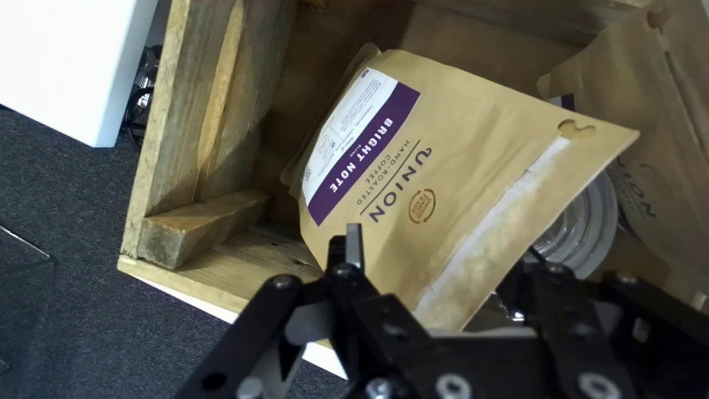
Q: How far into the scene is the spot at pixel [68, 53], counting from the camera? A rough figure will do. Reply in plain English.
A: Somewhere near 324 mm.
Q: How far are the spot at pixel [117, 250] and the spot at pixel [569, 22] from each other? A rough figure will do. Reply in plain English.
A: It's about 1410 mm.
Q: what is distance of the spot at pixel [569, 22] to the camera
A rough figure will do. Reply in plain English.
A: 243 mm, roughly.
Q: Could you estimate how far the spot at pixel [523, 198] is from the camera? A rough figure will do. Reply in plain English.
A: Estimated at 131 mm.
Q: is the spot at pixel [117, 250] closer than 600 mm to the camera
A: No
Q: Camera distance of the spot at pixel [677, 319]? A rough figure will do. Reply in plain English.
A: It's roughly 101 mm from the lens.
